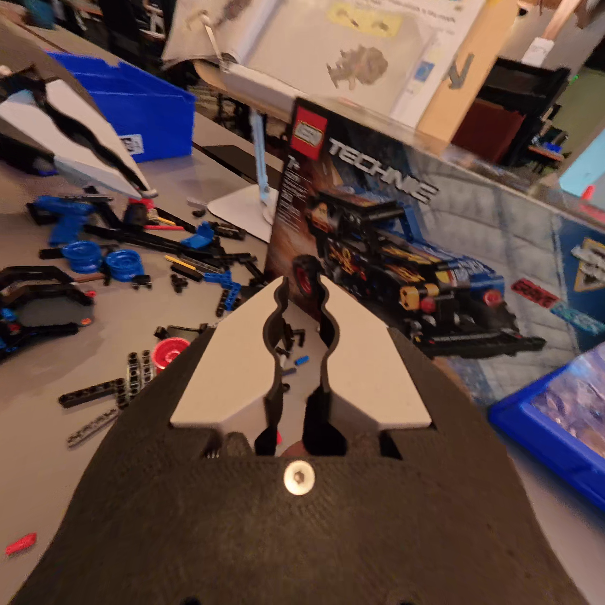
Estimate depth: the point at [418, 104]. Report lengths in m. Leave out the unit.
0.277

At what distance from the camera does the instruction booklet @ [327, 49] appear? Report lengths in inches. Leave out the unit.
11.5

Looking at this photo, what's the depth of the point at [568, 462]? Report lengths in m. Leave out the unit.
0.210

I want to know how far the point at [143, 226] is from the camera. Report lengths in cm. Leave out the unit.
32.4

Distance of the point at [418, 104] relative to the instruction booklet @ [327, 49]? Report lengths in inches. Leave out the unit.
4.9

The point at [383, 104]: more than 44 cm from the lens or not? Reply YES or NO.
NO

